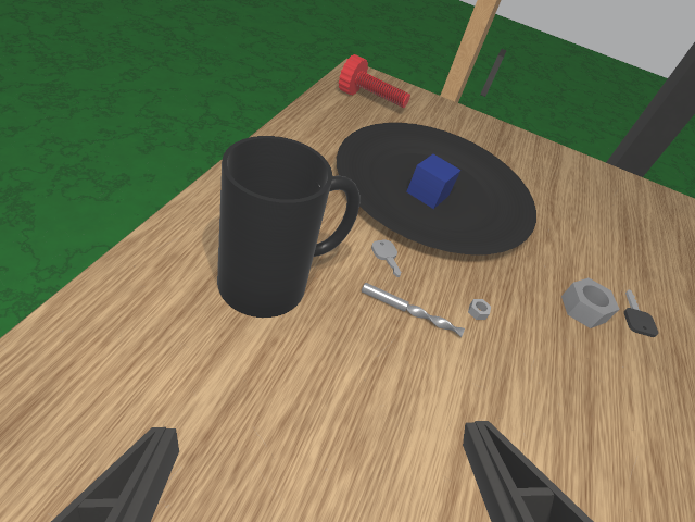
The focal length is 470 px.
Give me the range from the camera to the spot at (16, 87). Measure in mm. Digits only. 1951
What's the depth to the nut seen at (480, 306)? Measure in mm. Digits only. 405
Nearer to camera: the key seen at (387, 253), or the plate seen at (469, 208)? key
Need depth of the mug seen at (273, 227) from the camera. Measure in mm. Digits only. 285
